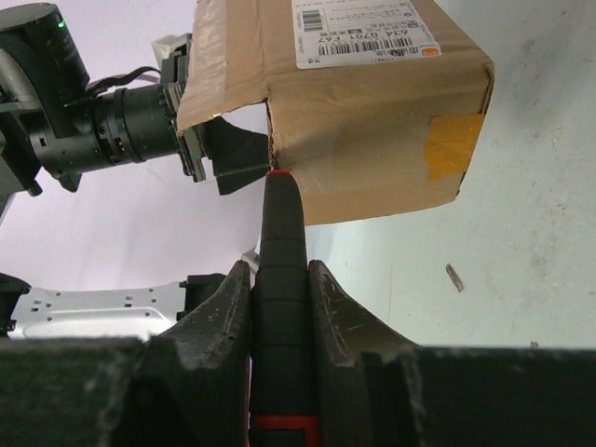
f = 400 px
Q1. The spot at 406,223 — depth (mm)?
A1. 391 mm

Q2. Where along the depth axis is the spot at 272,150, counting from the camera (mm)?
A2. 212 mm

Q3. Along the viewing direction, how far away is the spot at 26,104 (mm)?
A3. 281 mm

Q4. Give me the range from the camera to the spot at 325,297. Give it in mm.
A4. 108 mm

